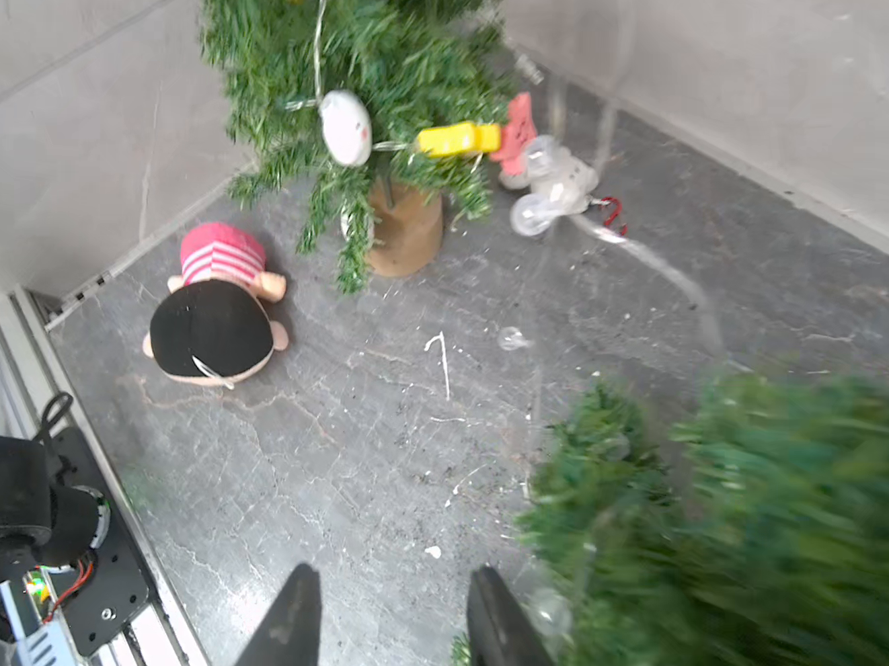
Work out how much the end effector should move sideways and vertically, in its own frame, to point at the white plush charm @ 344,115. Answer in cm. Left 3.8 centimeters, up 7.2 centimeters
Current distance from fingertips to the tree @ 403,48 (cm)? 28.3 centimeters
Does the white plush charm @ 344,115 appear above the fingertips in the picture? Yes
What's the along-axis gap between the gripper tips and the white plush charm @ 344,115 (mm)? 250 millimeters
